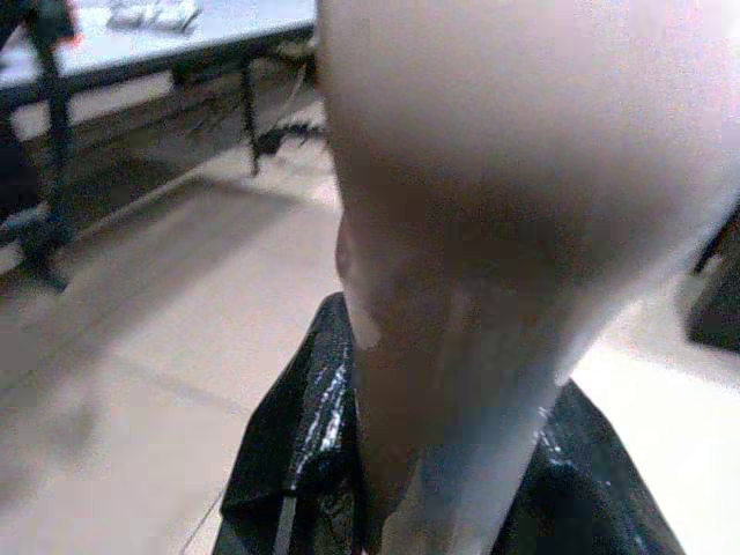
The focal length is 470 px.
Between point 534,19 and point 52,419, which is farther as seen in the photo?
point 52,419

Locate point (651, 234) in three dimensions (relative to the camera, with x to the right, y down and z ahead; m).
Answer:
(0.033, -0.005, 0.055)

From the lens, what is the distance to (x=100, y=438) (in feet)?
2.84

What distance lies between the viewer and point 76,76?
494mm

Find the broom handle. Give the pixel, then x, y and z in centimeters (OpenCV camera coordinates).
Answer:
(486, 288), at (1.3, 0.1, 5.3)

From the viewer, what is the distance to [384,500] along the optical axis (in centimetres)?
6.0

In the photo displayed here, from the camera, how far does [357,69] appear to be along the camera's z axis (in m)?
0.05

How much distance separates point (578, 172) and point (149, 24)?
801 millimetres

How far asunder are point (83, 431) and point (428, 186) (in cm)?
103.4

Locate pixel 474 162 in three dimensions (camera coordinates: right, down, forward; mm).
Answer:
(11, -12, 50)

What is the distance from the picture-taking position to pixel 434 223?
51mm

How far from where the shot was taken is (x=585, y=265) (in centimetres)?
5.4

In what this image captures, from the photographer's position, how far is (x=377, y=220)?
5.5 cm

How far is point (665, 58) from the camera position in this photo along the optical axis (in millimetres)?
49

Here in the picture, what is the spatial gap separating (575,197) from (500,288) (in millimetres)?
13

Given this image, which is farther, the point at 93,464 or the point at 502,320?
the point at 93,464

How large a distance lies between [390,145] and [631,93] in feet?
0.09
